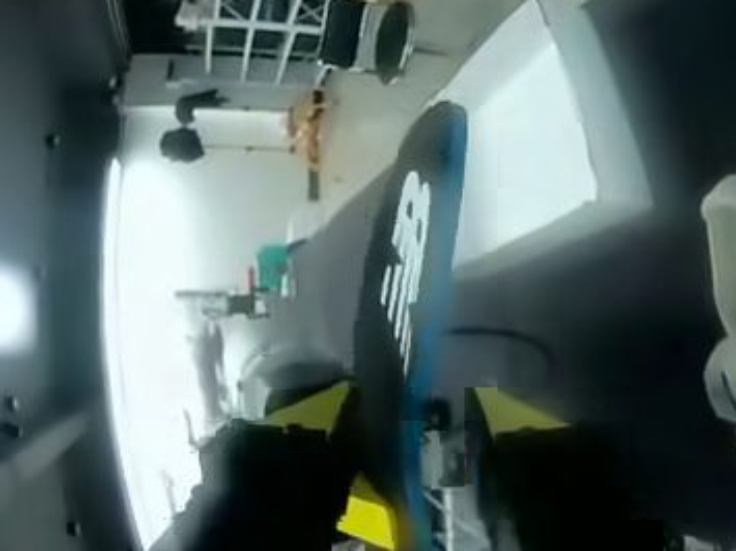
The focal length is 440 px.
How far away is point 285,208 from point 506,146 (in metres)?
4.422

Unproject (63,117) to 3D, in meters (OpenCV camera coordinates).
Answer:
(-3.665, -1.704, 3.999)

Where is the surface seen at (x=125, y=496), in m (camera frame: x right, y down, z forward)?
(-2.851, 2.604, 4.048)

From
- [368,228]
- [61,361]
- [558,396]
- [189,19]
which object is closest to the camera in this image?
[558,396]

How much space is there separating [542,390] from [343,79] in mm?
4153

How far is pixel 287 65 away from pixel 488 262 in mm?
4858

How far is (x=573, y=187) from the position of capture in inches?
16.33

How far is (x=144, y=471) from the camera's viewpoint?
4092 millimetres

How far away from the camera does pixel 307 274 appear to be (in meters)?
2.259

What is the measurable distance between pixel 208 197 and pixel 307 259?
2828 mm

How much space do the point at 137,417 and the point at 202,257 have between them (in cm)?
192.9

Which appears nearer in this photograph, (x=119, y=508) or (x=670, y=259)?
(x=670, y=259)

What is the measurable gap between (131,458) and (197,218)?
2.819 metres

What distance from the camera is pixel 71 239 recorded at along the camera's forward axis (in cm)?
407.1

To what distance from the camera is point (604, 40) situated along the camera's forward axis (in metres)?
0.442

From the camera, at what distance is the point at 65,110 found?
3.939 metres

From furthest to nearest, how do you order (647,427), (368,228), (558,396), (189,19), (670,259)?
1. (189,19)
2. (368,228)
3. (558,396)
4. (647,427)
5. (670,259)

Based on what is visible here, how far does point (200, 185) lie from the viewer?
178.67 inches

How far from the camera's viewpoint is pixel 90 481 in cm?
390.7

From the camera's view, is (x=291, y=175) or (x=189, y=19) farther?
(x=291, y=175)

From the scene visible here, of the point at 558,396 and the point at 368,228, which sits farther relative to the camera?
the point at 368,228

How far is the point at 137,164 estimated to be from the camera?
4.391m

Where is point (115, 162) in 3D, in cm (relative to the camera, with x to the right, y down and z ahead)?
(-290.8, -117.9, 426.3)
